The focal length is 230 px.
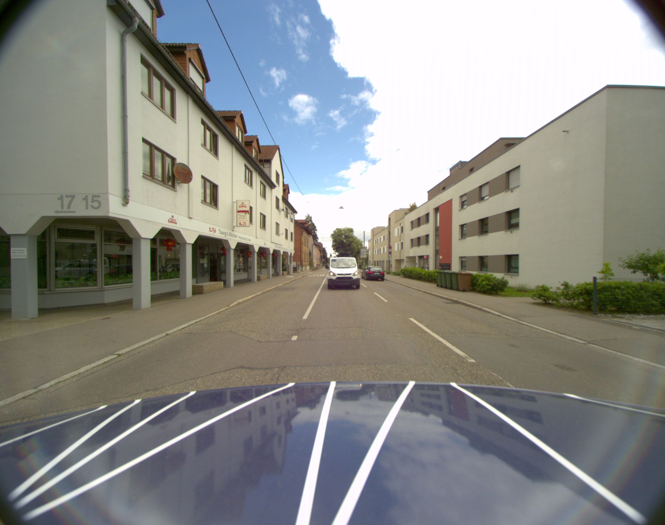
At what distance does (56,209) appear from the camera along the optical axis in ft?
21.8

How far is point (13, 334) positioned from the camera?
5824 millimetres

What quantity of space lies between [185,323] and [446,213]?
2579 centimetres

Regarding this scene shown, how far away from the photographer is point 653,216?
34.2 ft

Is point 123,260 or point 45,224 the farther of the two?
point 123,260

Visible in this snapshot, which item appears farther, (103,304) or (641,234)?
(641,234)

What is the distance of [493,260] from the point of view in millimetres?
17651

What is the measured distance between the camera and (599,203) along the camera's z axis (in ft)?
34.8

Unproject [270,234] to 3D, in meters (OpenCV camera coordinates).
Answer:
(-6.11, -2.97, 22.58)

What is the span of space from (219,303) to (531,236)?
17722 millimetres

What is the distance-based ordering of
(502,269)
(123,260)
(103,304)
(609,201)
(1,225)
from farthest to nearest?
(502,269) → (123,260) → (609,201) → (103,304) → (1,225)

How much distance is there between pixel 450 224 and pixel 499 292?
1529 cm

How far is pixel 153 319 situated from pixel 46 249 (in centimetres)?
503

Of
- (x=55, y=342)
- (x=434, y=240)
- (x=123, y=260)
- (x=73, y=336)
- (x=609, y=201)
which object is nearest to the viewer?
(x=55, y=342)

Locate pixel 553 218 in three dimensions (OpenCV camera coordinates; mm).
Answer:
(12066, -2584, 12842)

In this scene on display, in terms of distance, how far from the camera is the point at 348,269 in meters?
14.6

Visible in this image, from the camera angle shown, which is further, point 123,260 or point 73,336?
point 123,260

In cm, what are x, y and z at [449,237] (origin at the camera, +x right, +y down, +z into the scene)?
(1216, -294, 2465)

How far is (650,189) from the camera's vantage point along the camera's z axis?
410 inches

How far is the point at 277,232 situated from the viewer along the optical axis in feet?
83.2

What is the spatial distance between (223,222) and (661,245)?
21.2 m

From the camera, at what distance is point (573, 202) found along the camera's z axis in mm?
11778

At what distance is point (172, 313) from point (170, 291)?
5.51 metres
